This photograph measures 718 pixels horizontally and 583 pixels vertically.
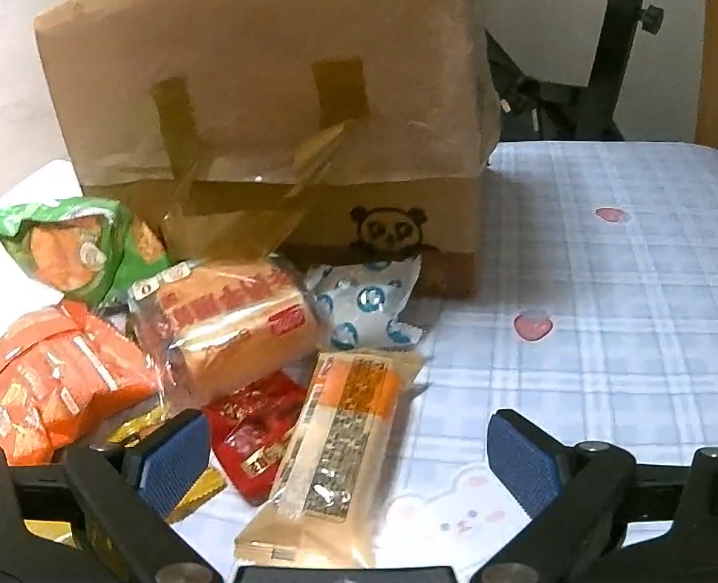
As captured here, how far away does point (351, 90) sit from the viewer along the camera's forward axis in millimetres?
287

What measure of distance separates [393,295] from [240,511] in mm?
144

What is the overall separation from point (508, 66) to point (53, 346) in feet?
3.302

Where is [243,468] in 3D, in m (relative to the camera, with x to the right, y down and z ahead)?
(-0.056, 0.087, 0.262)

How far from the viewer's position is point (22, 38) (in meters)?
1.012

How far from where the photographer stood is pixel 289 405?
29.3cm

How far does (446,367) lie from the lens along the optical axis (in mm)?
312

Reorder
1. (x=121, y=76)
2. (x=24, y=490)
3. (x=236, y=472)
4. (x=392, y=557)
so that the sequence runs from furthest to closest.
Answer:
1. (x=121, y=76)
2. (x=236, y=472)
3. (x=392, y=557)
4. (x=24, y=490)

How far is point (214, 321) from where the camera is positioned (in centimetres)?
28.3

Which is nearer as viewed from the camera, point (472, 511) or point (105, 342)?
point (472, 511)

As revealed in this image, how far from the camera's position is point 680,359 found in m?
0.285

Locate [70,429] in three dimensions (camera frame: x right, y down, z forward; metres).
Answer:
(-0.155, 0.075, 0.268)

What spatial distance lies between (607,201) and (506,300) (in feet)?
0.555

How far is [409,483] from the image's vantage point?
25.2 cm

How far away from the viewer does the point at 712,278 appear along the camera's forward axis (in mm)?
337

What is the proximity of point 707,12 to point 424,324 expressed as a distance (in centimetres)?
51.4

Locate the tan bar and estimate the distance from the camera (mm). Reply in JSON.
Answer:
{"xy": [336, 451], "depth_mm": 240}

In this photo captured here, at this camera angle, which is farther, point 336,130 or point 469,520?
point 336,130
